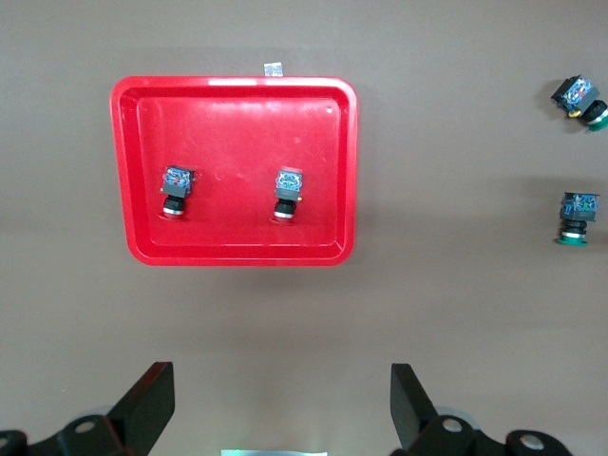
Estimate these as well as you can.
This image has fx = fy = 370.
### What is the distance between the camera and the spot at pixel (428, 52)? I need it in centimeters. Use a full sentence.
From where the picture was taken, the spot at pixel (428, 52) is about 50.3 cm away.

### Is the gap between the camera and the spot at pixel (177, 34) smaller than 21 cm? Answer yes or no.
No.

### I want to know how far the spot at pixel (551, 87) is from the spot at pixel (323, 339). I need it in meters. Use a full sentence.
Measured point to point, the spot at pixel (551, 87) and the spot at pixel (323, 339) are 0.507 m apart.

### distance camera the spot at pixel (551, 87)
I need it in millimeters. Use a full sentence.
The spot at pixel (551, 87) has a depth from the camera of 516 mm.

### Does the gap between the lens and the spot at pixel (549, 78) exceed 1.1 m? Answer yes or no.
No.

